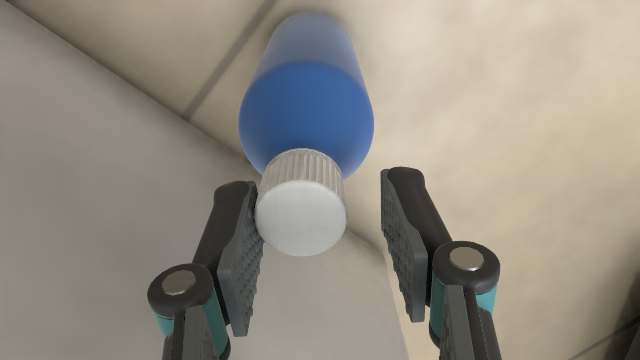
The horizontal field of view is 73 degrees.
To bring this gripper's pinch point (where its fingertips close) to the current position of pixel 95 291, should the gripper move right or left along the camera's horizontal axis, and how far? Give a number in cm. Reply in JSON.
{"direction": "left", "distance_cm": 9.2}

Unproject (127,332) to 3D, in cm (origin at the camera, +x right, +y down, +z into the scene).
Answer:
(-7.7, 6.1, 17.1)

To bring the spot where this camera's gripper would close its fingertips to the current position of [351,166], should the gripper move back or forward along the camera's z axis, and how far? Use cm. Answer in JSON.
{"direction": "forward", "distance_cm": 3.8}

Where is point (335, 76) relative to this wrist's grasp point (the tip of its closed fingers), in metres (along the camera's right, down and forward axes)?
(0.006, -0.057, 0.035)

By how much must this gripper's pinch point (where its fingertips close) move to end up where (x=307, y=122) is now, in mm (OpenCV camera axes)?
(-5, -36, 19)

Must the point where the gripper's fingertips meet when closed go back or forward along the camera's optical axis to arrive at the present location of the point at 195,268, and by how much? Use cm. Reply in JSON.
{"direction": "back", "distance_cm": 3.1}

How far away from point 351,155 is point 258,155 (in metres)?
0.04

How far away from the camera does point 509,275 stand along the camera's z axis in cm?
41.3

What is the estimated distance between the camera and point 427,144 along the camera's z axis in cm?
34.1

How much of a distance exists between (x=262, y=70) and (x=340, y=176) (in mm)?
71

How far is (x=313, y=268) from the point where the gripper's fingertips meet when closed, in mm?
166

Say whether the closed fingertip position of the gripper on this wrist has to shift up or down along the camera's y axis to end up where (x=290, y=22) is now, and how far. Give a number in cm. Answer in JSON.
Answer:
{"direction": "up", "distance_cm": 11.1}

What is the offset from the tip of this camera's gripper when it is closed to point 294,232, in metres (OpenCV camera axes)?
(-0.008, 0.000, -0.006)

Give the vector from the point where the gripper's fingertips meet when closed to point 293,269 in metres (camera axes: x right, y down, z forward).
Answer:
(-0.018, 0.042, 0.143)

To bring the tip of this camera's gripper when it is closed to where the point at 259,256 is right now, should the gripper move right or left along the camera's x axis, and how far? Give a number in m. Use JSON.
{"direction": "left", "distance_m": 0.020}

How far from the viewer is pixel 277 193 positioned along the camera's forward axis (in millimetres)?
123

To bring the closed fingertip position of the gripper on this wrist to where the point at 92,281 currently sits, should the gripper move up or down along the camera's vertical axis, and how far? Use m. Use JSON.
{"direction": "down", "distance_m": 0.026}

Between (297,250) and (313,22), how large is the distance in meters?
0.16

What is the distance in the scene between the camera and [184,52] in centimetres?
30.0

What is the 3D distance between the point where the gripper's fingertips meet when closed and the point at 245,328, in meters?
0.04
